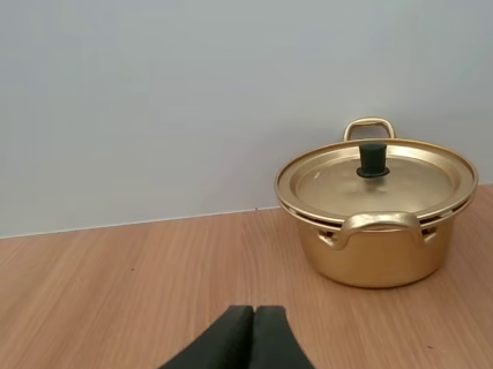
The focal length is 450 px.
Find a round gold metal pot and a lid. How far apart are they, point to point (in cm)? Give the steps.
Round gold metal pot: pixel (374, 230), depth ~ 31.2 cm
Lid: pixel (349, 178), depth ~ 38.3 cm
Difference in the image plane ~ 4.3 cm
Depth difference = 38.3 - 31.2 = 7.1 cm
Total distance = sqrt(difference in the image plane**2 + depth difference**2) = sqrt(4.3**2 + 7.1**2) = 8.3 cm
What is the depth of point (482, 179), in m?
0.517
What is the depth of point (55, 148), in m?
0.461
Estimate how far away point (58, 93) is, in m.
0.435
